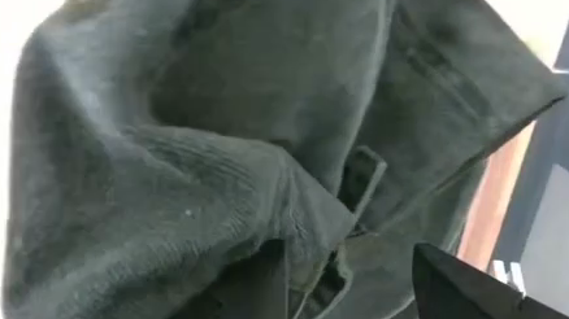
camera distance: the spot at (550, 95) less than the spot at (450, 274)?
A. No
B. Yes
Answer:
A.
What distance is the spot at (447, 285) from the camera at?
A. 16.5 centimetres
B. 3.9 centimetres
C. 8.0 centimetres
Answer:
C.
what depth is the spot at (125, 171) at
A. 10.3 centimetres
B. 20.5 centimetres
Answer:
A.
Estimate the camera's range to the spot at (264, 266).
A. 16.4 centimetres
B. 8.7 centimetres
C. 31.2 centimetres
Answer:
B.
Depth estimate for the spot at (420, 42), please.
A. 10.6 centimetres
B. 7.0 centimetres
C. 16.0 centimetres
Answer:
C.
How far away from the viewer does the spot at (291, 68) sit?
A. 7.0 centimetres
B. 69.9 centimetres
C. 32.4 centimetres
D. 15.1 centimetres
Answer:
D.
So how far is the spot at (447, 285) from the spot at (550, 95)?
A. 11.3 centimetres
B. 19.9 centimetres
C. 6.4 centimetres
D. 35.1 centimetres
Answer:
A.
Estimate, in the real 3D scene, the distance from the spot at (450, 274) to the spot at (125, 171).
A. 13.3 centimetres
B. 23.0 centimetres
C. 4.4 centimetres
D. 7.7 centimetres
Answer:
D.
